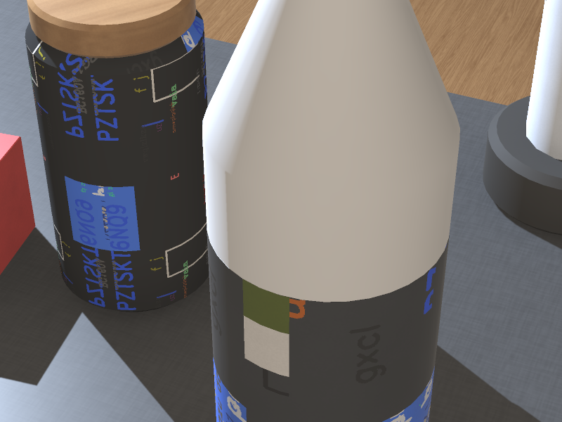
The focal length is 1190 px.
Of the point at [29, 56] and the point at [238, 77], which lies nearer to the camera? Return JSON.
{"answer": "point at [238, 77]"}
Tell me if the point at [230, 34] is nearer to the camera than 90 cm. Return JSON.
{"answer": false}
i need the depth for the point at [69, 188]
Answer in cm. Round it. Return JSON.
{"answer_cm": 51}
